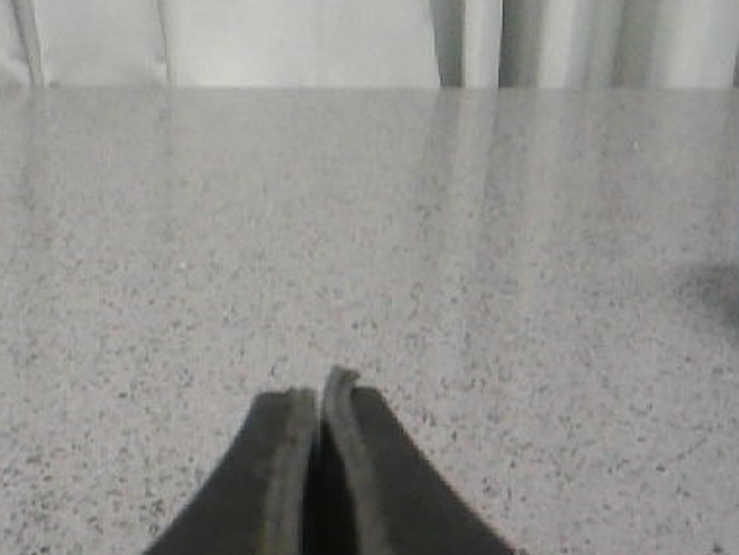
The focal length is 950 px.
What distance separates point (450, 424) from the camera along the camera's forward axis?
29.1cm

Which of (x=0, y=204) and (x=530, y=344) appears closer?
(x=530, y=344)

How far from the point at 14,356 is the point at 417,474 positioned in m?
0.255

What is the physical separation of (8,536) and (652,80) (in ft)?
2.003

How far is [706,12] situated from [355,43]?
0.250 meters

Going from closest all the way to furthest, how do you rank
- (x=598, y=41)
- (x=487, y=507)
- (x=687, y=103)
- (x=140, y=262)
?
(x=487, y=507), (x=140, y=262), (x=687, y=103), (x=598, y=41)

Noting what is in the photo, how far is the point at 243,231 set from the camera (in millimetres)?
425

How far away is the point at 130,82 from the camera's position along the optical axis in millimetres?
661

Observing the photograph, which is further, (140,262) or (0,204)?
(0,204)

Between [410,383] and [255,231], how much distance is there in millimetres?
142

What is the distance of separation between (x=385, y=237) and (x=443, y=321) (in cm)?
8.1

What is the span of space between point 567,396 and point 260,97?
397 mm

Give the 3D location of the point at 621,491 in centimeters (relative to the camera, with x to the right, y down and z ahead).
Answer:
(6.8, 5.7, 26.5)

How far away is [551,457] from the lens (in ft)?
0.913

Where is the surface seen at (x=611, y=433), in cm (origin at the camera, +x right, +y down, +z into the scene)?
(7.2, 4.6, 29.1)

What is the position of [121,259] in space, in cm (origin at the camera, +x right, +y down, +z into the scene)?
(-10.4, -0.8, 39.4)

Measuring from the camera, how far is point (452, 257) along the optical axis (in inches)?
15.96

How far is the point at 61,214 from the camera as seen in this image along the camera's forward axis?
17.21 inches

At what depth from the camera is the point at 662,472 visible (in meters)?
0.274

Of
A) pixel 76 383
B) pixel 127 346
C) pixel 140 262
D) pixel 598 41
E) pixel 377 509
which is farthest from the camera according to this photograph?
pixel 598 41

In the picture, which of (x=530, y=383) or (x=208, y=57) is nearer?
(x=530, y=383)

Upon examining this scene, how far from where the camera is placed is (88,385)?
302mm

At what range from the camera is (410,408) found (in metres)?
0.298
